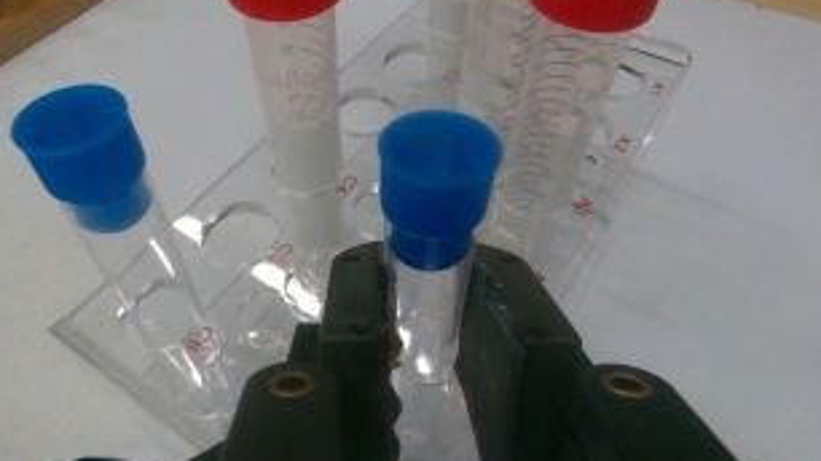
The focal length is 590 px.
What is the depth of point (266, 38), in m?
0.100
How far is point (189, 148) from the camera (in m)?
0.245
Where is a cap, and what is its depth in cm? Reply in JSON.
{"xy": [441, 148], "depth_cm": 6.5}
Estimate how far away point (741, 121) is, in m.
0.243
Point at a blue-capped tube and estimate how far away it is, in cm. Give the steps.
Position in the image: (73, 129)
Edge pixels: (55, 91), (220, 421)
Size in pixels = sqrt((220 - 55)^2 + (421 - 91)^2) = 369 px
True size ≈ 5.7 cm
Depth = focal length * true size / size in pixels = 590 * 5.7 / 369 = 9.1 cm
